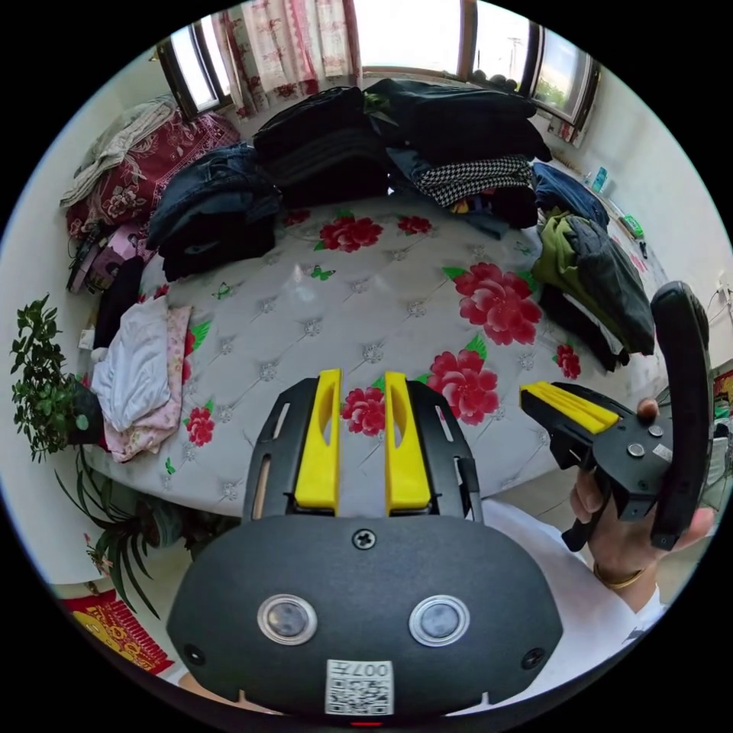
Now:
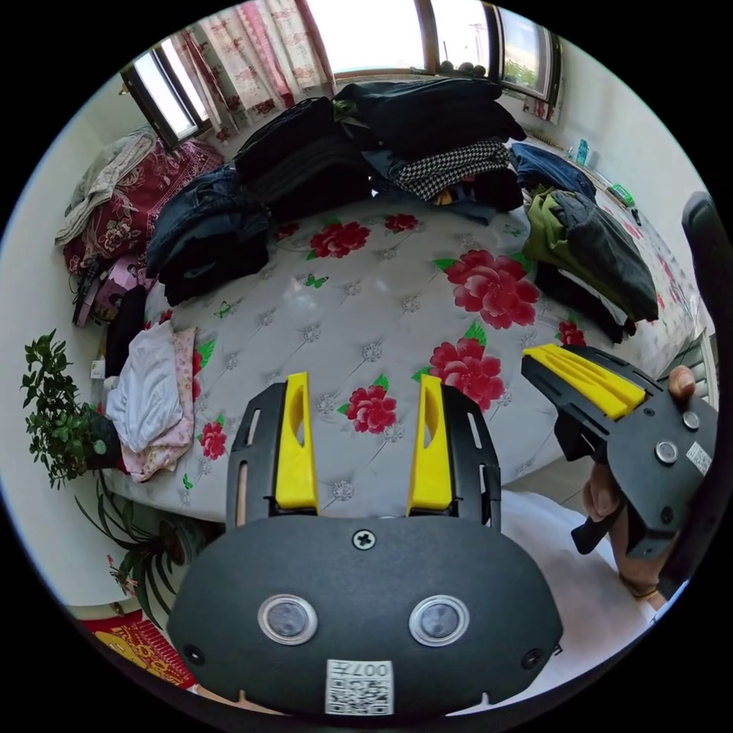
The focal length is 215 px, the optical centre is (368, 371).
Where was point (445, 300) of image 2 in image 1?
[451, 309]
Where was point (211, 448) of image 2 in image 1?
[198, 434]
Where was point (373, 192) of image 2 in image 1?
[390, 190]
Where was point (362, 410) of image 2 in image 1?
[357, 411]
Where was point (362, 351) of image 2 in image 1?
[363, 351]
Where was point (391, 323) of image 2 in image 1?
[395, 326]
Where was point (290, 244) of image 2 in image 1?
[299, 232]
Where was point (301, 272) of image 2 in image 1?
[307, 262]
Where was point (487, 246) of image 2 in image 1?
[496, 260]
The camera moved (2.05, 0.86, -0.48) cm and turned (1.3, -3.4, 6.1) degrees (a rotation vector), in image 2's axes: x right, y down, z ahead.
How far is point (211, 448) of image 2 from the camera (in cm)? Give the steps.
In image 1: (198, 434)
Lens distortion: too large to triangulate
Depth ≈ 36.1 cm
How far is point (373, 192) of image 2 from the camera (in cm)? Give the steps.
In image 1: (390, 190)
Lens distortion: too large to triangulate
Depth ≈ 51.5 cm
